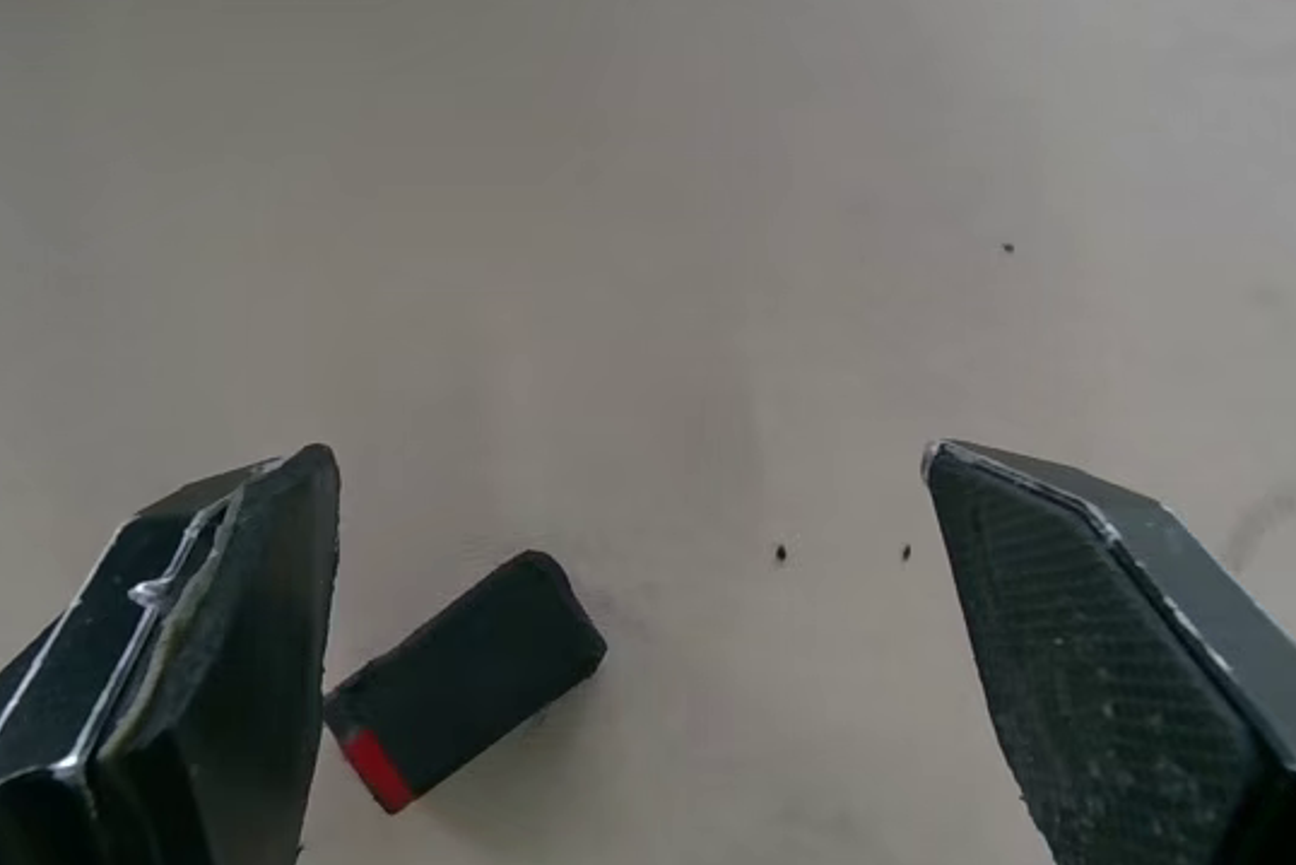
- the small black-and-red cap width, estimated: 1.6 centimetres
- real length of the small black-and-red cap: 3.3 centimetres
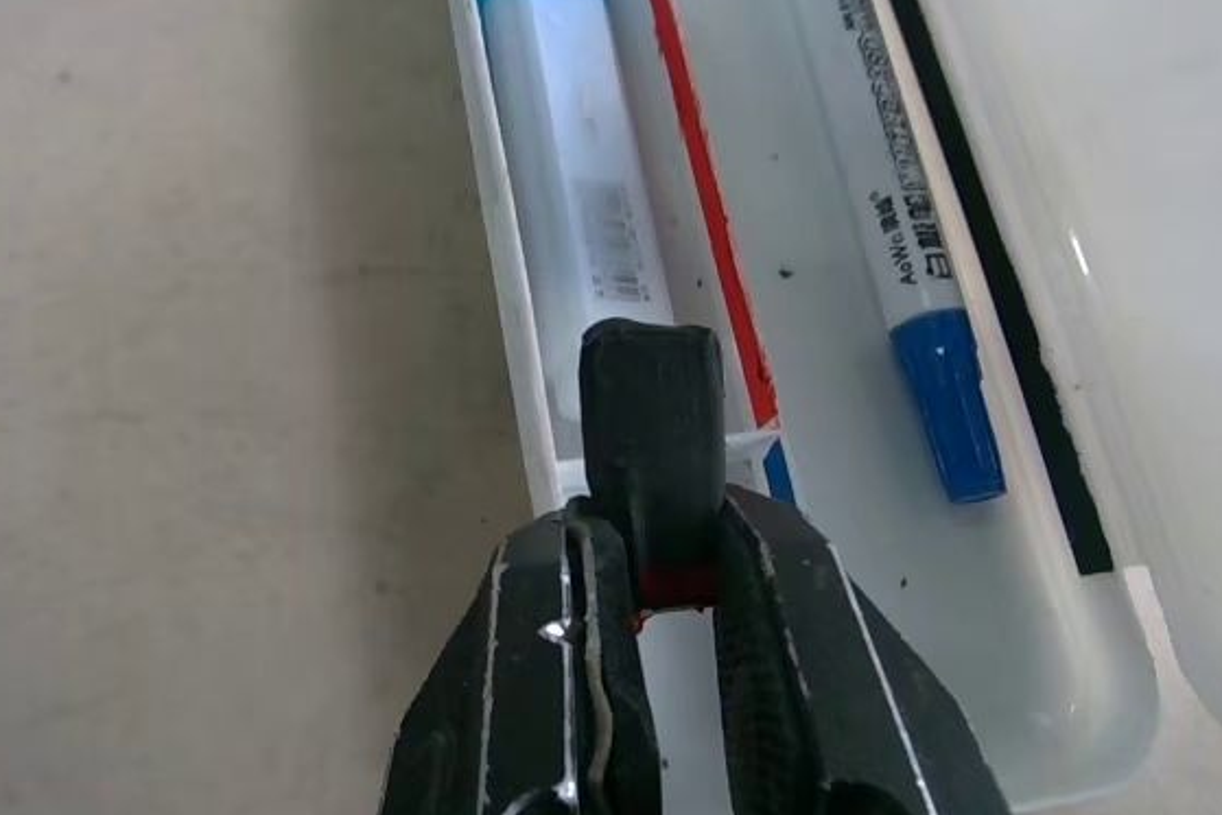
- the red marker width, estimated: 1.5 centimetres
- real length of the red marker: 3.1 centimetres
